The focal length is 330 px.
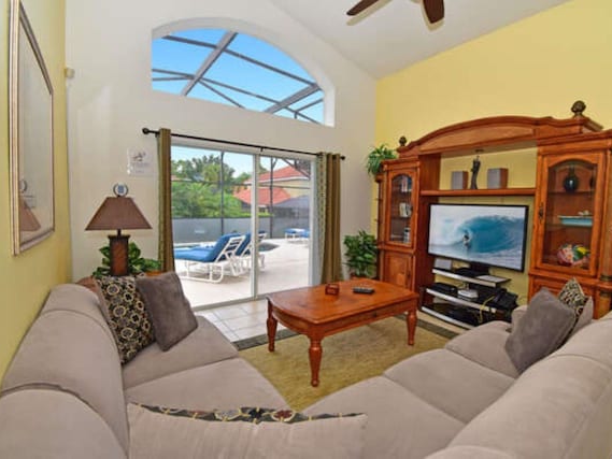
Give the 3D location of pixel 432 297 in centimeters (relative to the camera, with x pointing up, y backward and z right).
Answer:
(-84, -411, 158)

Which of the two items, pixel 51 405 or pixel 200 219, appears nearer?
pixel 51 405

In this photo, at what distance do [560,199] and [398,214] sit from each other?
69.6 inches

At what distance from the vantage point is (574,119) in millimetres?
2640

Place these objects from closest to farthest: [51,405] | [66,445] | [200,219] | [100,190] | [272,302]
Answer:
1. [66,445]
2. [51,405]
3. [272,302]
4. [100,190]
5. [200,219]

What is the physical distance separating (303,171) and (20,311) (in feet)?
12.4

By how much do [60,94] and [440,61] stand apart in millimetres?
4068

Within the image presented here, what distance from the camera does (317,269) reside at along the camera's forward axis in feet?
15.2

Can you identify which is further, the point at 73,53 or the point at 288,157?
the point at 288,157

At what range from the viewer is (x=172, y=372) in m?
1.66

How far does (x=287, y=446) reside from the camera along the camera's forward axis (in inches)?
27.6

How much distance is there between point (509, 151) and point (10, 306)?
13.4 ft

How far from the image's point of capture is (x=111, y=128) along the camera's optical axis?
322 cm

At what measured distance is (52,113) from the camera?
2.18m

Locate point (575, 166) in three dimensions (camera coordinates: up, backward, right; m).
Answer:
(0.53, -2.72, 2.23)

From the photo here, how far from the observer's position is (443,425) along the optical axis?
4.21 feet

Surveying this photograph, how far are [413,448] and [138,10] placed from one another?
4172 millimetres

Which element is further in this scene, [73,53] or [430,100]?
[430,100]

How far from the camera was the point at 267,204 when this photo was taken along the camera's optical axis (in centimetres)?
453

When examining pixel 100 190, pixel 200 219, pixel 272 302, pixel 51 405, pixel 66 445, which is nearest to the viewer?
pixel 66 445

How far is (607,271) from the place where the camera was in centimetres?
252

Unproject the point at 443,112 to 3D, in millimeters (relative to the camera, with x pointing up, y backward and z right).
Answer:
(1460, -4101, 1714)

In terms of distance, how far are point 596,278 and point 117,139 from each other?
4.38 m
